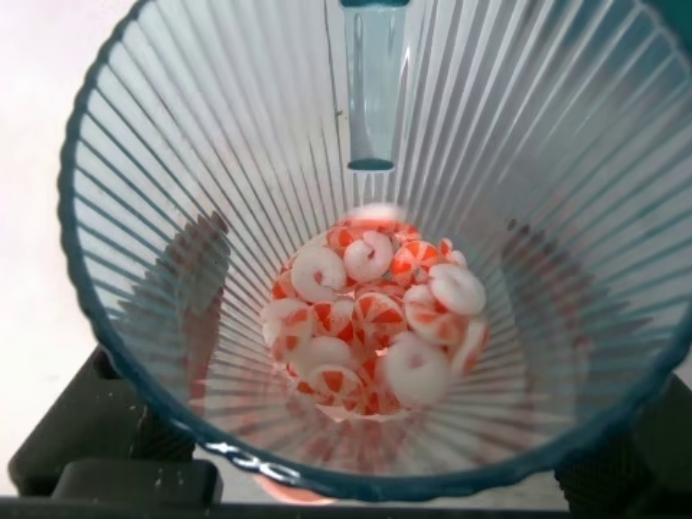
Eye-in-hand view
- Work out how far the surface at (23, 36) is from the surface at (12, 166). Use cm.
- 9.1 centimeters
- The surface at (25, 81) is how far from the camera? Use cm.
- 29.4 centimeters
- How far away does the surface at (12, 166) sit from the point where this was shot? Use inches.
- 11.3 inches
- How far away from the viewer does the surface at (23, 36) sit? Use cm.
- 29.9 centimeters
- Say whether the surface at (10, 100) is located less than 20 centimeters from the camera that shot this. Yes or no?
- no
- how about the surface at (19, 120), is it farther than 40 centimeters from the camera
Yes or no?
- no
